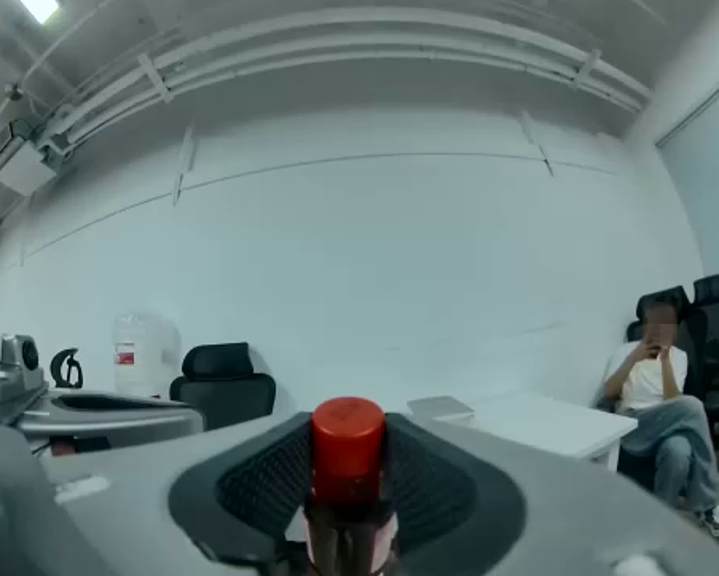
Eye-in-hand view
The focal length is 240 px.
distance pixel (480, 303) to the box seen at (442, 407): 54.8 cm
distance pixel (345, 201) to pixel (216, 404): 114.6 cm
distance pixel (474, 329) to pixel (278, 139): 155.2 cm
